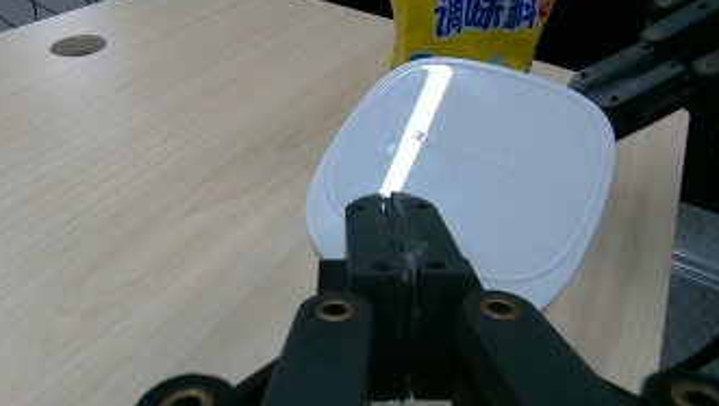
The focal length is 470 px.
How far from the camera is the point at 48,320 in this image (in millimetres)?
222

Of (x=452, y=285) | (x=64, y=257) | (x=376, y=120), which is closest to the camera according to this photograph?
(x=452, y=285)

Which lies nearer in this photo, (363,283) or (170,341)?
(363,283)

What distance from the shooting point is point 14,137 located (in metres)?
0.33

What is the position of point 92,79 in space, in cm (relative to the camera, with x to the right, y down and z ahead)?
(-22.6, -10.5, 39.1)

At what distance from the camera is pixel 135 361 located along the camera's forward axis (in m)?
0.21

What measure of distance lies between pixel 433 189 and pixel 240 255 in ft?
0.52

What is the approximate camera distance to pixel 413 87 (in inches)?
6.46

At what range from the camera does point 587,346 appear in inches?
9.35

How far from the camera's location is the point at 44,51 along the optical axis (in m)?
0.42

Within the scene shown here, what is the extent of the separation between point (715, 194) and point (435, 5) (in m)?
1.21

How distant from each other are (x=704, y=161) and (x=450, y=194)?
48.63 inches

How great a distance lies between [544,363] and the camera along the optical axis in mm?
61

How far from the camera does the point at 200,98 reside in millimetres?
382

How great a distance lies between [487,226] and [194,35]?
43.8 centimetres

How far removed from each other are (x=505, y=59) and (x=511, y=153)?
0.14m

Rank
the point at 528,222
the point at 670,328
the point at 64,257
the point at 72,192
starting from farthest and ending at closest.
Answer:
the point at 670,328
the point at 72,192
the point at 64,257
the point at 528,222

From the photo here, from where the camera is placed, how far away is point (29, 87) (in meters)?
0.37

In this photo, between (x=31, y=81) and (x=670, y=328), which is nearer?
(x=31, y=81)

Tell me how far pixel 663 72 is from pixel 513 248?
13.9cm

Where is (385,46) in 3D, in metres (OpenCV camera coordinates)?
(0.027, -0.163, 0.490)

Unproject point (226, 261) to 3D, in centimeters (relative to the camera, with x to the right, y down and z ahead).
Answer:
(-7.3, 3.2, 25.8)

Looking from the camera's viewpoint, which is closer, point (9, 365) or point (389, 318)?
point (389, 318)
